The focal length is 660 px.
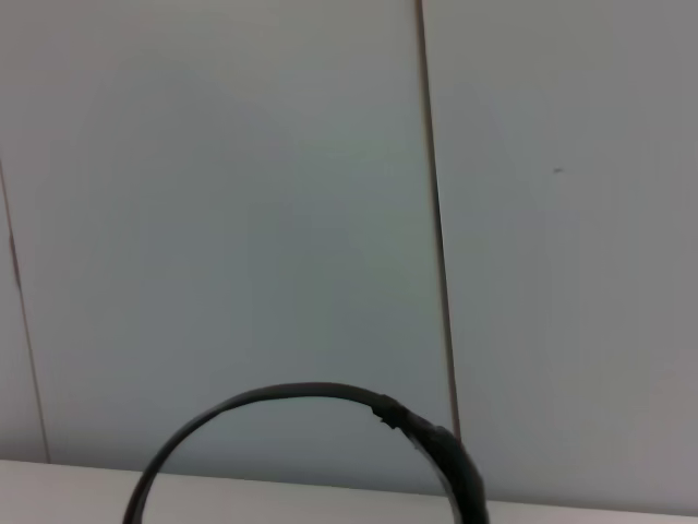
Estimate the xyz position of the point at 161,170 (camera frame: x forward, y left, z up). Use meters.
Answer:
(0.511, 0.150, 0.071)

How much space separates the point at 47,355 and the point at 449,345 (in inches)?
14.37

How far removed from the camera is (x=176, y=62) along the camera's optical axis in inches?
19.26

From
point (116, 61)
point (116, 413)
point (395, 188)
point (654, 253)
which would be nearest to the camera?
point (654, 253)

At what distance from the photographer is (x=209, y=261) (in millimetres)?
509

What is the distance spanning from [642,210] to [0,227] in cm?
51.5

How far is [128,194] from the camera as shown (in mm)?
528

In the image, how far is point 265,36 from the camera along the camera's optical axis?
457mm

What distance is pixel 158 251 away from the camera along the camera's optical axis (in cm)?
52.7

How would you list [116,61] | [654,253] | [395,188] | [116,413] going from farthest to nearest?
[116,413] > [116,61] > [395,188] > [654,253]

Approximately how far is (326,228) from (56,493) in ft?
0.990

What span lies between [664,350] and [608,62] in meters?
0.169

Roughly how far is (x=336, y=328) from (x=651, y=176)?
22.8 cm

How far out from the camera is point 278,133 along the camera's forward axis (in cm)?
46.6

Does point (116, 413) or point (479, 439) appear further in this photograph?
point (116, 413)

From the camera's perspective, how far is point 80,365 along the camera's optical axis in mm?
576

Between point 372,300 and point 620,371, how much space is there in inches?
6.45

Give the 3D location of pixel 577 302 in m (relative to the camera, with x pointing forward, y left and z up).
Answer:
(0.404, -0.135, -0.024)

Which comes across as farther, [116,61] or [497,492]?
[116,61]

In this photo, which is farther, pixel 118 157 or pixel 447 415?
pixel 118 157

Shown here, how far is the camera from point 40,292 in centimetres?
57.7

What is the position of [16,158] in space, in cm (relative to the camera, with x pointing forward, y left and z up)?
(56.3, 28.6, 8.8)

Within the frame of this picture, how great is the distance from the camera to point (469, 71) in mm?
403
